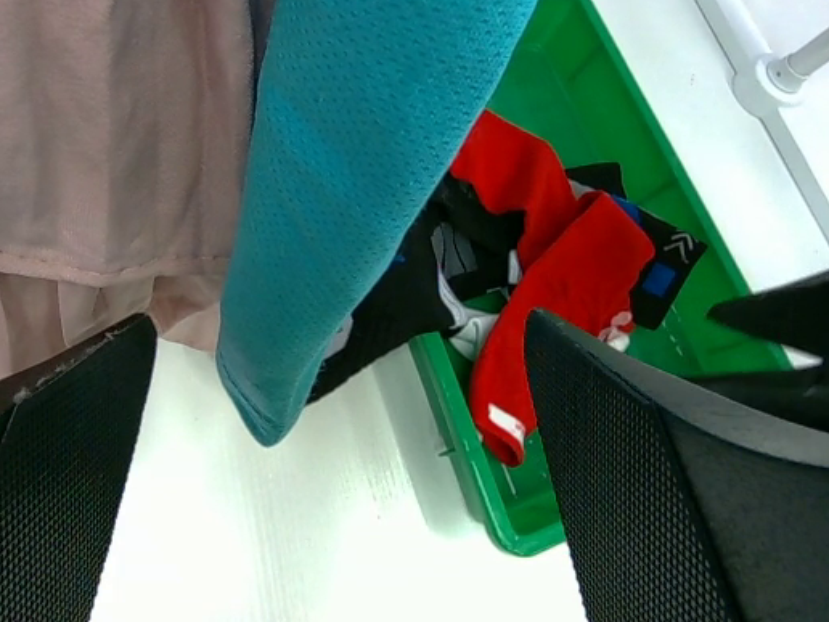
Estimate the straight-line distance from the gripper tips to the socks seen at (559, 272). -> around 307 mm
